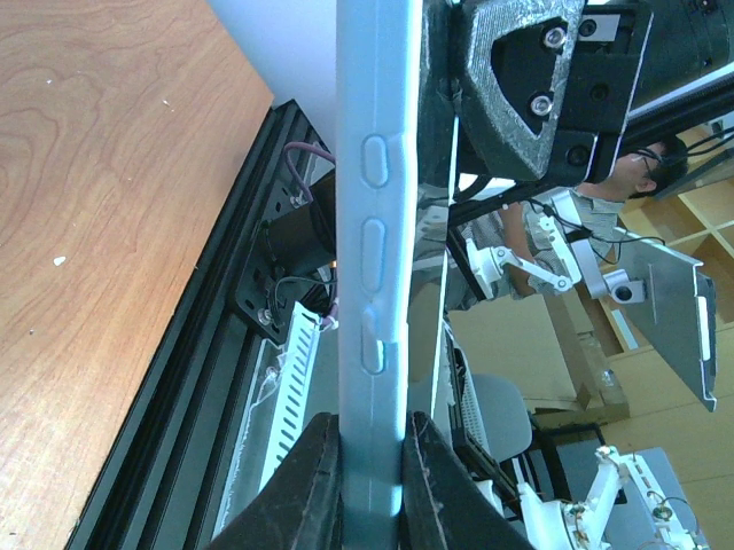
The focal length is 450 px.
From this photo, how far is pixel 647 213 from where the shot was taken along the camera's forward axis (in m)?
4.114

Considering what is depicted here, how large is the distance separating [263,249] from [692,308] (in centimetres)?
52.6

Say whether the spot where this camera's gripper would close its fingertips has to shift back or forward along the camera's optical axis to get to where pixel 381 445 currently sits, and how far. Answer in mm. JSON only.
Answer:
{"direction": "back", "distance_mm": 18}

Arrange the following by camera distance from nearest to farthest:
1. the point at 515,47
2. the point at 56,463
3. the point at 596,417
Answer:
the point at 515,47, the point at 56,463, the point at 596,417

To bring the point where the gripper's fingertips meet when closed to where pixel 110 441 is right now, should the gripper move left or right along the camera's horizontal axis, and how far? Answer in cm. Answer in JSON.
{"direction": "left", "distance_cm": 14.2}

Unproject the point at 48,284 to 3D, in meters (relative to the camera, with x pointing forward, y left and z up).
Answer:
(0.248, 0.176, -0.005)

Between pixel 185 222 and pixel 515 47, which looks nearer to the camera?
pixel 515 47

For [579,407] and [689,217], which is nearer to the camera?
[579,407]

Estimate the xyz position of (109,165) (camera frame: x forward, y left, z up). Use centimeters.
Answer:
(31.8, 18.1, 7.9)

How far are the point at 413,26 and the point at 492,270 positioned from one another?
144.9 cm

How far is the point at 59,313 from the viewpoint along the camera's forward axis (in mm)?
248

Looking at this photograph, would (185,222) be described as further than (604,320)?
No

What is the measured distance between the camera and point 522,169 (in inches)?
6.00

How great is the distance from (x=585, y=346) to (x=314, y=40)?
345.6 centimetres

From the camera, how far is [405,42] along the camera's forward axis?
6.1 cm

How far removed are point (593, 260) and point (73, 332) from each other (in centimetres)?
74.4

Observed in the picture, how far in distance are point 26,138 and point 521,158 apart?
28.7cm

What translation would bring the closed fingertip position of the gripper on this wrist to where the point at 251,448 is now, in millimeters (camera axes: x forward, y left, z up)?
(239, 85, -94)

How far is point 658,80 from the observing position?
213 millimetres

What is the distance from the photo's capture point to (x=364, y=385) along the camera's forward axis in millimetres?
74

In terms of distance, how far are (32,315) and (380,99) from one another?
0.251 m

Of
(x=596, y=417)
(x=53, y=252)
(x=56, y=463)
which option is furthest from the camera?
(x=596, y=417)

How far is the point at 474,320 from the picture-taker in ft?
12.150

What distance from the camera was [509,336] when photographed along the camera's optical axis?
355.5cm

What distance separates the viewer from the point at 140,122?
14.26 inches

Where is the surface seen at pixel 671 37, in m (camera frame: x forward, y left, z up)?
(0.202, -0.140, 0.109)

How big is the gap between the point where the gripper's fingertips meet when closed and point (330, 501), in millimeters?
28
